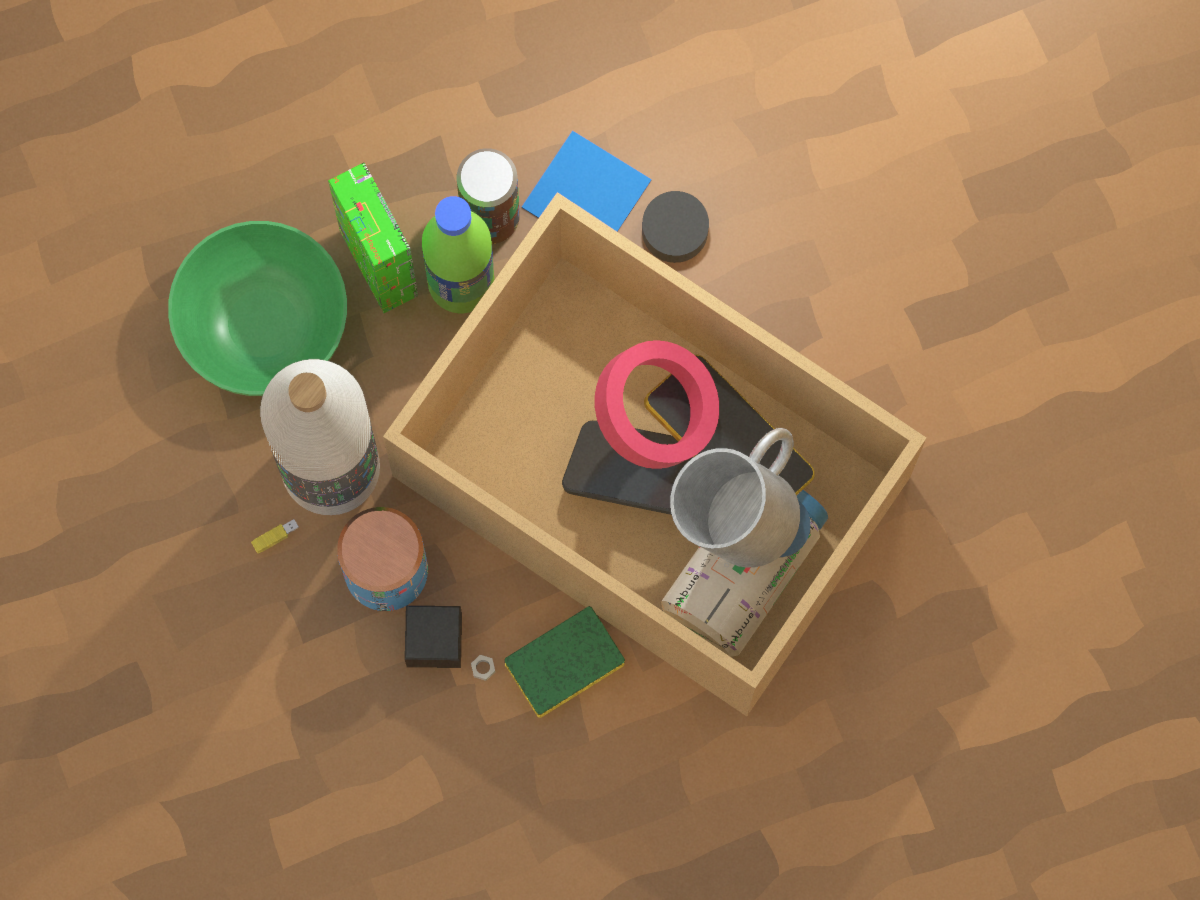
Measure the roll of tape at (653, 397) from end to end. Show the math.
Physical span: about 10.6 cm
Endpoints: (629, 349), (684, 460)
Apparent span = sqrt((684 - 629)^2 + (460 - 349)^2) = 124 px
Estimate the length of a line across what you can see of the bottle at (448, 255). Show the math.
Physical span: about 5.8 cm
Endpoints: (424, 258), (491, 250)
Apparent span = sqrt((491 - 424)^2 + (258 - 250)^2) = 67 px
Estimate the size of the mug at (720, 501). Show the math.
Physical span: about 10.5 cm
Endpoints: (671, 506), (795, 495)
Apparent span = sqrt((795 - 671)^2 + (506 - 495)^2) = 124 px
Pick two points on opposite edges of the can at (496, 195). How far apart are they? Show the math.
Physical span: about 5.0 cm
Endpoints: (460, 197), (518, 194)
Apparent span = sqrt((518 - 460)^2 + (197 - 194)^2) = 58 px
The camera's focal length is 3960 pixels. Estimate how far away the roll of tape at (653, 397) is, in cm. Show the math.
Depth = focal length * physical span / apparent span = 3960 * 10.6 / 124 = 338.5 cm
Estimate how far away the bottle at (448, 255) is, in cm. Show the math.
Depth = focal length * physical span / apparent span = 3960 * 5.8 / 67 = 342.8 cm
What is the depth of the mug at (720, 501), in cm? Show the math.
Depth = focal length * physical span / apparent span = 3960 * 10.5 / 124 = 335.3 cm
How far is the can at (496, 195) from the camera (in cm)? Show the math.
Depth = focal length * physical span / apparent span = 3960 * 5.0 / 58 = 341.4 cm
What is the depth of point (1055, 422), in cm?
353.5
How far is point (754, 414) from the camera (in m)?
3.45
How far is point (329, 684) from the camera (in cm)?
348.4
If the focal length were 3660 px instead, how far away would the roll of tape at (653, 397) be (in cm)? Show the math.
Depth = focal length * physical span / apparent span = 3660 * 10.6 / 124 = 312.9 cm
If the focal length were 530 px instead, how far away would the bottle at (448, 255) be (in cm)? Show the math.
Depth = focal length * physical span / apparent span = 530 * 5.8 / 67 = 45.9 cm
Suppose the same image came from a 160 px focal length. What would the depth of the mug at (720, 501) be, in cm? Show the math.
Depth = focal length * physical span / apparent span = 160 * 10.5 / 124 = 13.5 cm
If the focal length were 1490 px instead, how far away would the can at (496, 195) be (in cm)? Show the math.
Depth = focal length * physical span / apparent span = 1490 * 5.0 / 58 = 128.4 cm
